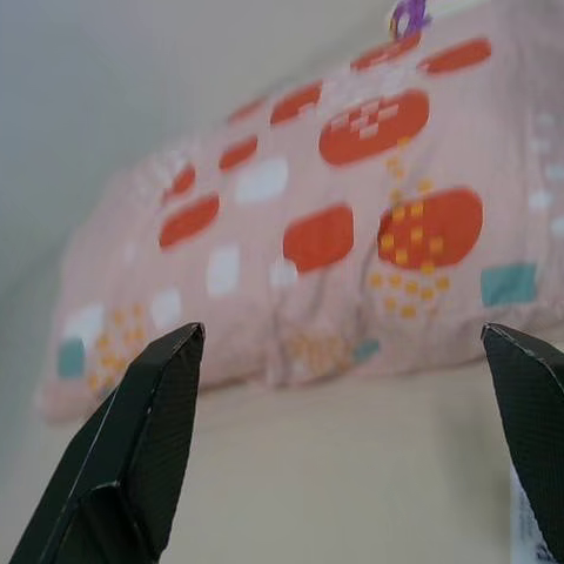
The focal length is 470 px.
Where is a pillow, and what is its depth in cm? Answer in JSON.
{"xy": [327, 234], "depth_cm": 36.1}
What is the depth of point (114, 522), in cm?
6.6
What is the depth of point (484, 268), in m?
0.314
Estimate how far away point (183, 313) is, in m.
0.419
